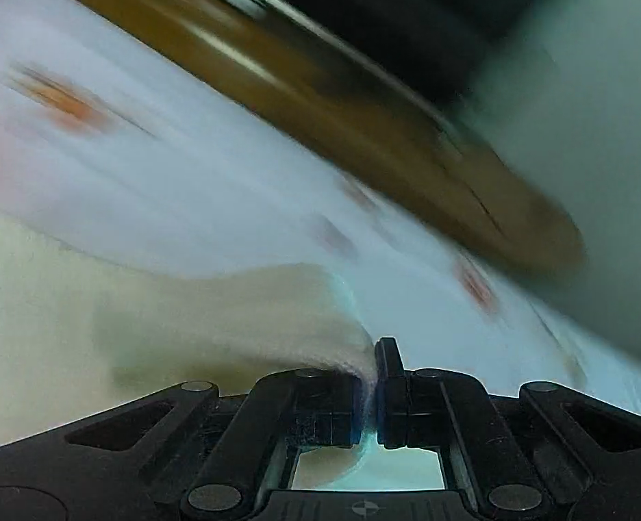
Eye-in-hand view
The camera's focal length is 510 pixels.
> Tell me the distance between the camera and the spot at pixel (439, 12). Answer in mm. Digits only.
721
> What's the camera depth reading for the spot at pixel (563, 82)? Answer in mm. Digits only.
976
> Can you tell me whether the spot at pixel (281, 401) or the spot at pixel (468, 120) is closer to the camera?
spot at pixel (281, 401)
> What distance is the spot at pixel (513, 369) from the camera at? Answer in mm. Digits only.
383
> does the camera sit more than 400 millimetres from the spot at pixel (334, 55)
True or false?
True
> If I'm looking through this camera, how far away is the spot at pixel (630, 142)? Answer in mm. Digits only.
1028
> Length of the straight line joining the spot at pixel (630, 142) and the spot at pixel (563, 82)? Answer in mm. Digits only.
238
